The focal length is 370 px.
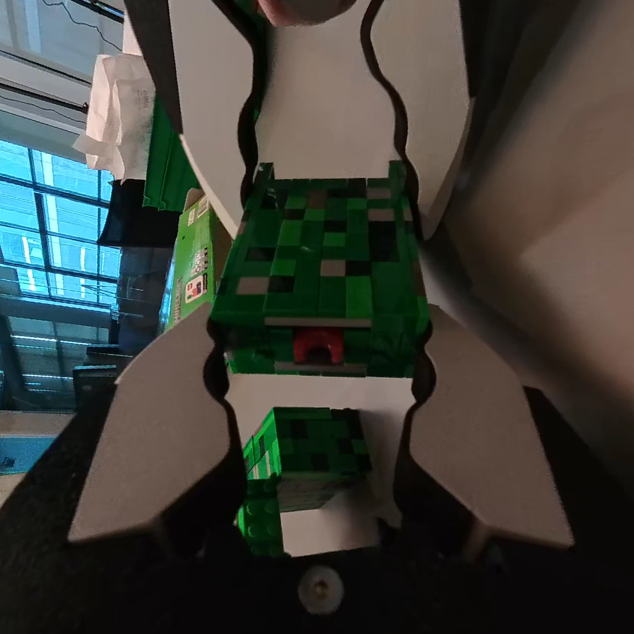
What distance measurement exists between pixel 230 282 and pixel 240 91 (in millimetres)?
66

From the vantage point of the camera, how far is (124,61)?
0.45 m

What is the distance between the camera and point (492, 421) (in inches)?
3.12

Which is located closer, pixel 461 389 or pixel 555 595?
pixel 555 595

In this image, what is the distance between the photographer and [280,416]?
0.18m

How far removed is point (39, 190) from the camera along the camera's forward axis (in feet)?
14.56

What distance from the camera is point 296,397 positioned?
274 mm

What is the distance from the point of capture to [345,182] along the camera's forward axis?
6.25 inches

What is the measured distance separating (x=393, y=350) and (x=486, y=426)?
0.04 meters

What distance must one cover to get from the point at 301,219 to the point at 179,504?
0.348 ft

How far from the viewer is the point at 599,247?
105 mm

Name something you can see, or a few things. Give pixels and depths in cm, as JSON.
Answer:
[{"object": "white crumpled paper", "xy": [115, 114], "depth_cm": 50.1}, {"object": "smaller green block", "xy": [306, 450], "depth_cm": 17.1}, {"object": "beige table", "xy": [617, 224], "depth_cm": 10.2}]

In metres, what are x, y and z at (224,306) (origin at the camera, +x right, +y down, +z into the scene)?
(-0.028, -0.003, 0.112)

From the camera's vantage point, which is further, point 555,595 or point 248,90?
point 248,90

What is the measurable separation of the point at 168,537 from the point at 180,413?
25 millimetres

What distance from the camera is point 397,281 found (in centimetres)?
11.6

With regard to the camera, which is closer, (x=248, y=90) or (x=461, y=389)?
(x=461, y=389)

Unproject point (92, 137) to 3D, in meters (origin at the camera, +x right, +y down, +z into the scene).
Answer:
(-0.312, -0.249, 0.531)
